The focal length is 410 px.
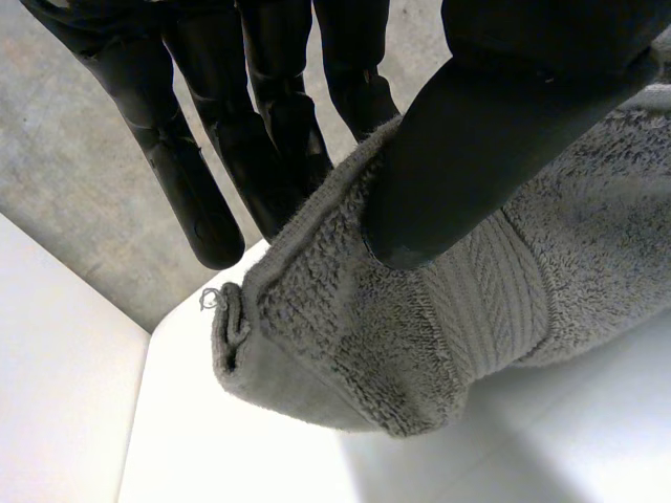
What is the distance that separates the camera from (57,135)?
57.6 cm

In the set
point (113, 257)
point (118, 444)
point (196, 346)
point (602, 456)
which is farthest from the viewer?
point (113, 257)

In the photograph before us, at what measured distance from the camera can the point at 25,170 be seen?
580mm

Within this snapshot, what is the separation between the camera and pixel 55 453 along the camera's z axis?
0.403m

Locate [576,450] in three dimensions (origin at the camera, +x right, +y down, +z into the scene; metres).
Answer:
(0.124, 0.101, 0.211)

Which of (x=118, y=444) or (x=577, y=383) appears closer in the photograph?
(x=577, y=383)

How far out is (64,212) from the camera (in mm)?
614

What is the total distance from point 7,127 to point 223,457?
531 millimetres

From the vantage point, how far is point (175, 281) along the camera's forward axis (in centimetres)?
70.2

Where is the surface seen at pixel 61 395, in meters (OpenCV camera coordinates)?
(-0.307, 0.157, 0.456)

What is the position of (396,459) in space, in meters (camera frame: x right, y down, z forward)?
(0.039, 0.133, 0.267)

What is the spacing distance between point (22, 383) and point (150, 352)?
21.7 centimetres

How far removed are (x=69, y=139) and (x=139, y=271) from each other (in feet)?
0.731

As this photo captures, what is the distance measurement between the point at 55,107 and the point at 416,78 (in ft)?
1.806

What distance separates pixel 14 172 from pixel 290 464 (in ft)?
1.866

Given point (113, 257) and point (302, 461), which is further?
point (113, 257)

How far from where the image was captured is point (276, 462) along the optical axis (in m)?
0.327

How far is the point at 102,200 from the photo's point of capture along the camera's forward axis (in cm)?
62.3

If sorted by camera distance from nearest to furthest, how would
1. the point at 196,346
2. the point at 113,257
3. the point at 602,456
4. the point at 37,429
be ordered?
the point at 602,456
the point at 37,429
the point at 196,346
the point at 113,257

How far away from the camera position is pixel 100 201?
24.53 inches

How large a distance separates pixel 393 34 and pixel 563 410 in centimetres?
62.0

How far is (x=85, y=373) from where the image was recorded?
0.509m

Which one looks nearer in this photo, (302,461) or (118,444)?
(302,461)
